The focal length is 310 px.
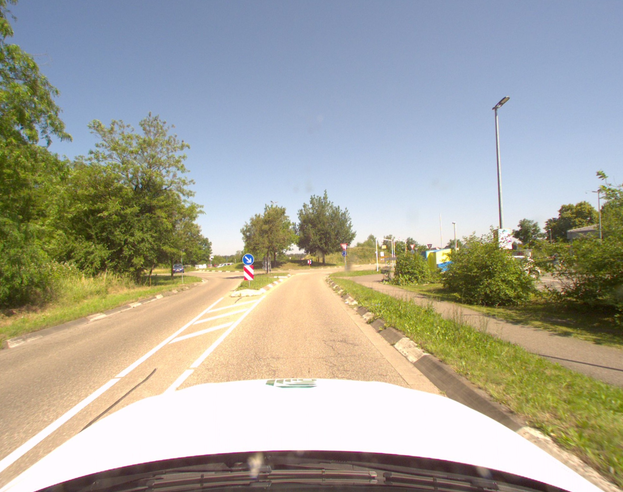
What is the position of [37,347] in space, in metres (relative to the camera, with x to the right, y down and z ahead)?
(-5.63, 2.05, 5.88)

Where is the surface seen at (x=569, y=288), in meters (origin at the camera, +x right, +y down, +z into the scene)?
(8.11, 1.35, 10.56)

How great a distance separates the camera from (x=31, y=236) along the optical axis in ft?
31.3

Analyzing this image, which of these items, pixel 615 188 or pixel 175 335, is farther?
pixel 615 188

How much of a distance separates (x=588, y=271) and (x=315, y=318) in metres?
8.65

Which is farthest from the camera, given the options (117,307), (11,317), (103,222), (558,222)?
(558,222)

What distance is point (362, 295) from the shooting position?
12.0m

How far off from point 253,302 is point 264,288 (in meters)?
4.93

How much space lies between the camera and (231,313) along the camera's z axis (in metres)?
9.07

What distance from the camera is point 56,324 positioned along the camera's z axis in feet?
25.5

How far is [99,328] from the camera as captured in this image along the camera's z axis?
7669 millimetres

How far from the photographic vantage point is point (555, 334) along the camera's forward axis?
6980 millimetres

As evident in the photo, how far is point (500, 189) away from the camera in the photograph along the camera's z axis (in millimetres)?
14061

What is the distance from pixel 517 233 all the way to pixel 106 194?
8150 cm

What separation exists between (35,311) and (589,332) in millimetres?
15743

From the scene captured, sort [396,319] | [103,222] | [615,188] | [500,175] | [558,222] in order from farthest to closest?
1. [558,222]
2. [103,222]
3. [500,175]
4. [615,188]
5. [396,319]

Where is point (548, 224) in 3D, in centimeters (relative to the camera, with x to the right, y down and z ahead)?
(5340, -471, 7601)

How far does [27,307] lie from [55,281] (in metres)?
5.55

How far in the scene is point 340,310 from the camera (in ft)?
31.8

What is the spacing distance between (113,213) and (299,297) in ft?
45.8

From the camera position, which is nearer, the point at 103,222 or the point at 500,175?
the point at 500,175

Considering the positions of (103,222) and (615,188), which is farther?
(103,222)

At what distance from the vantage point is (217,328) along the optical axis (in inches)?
273
